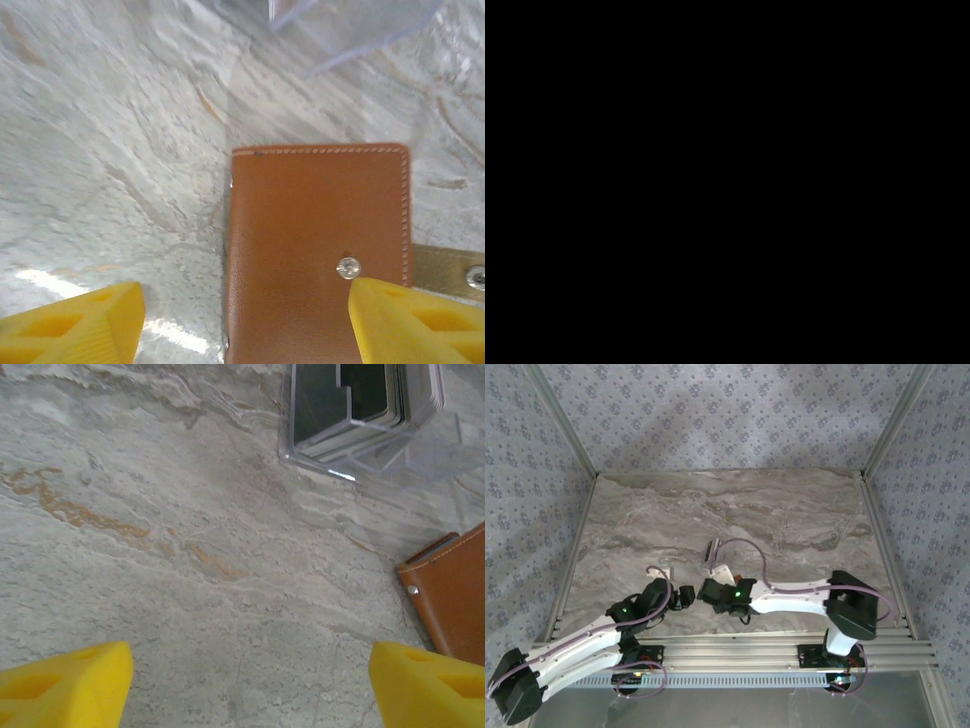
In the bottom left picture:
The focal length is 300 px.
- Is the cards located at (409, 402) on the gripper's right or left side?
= right
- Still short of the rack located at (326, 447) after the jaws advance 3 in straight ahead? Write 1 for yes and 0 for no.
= 1
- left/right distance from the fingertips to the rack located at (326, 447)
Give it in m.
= 0.04 right
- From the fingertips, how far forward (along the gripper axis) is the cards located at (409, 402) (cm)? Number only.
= 11
